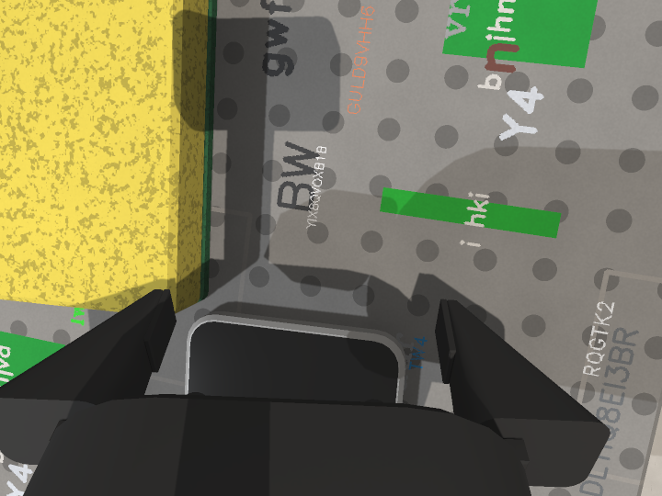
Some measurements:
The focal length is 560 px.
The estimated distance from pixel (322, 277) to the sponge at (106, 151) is 0.076 metres.
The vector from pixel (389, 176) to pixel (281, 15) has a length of 0.061 metres.
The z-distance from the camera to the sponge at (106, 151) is 0.163 metres.
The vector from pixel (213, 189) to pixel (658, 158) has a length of 0.136 metres.
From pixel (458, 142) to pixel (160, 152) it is 0.088 metres.
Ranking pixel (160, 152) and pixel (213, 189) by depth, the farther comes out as pixel (213, 189).
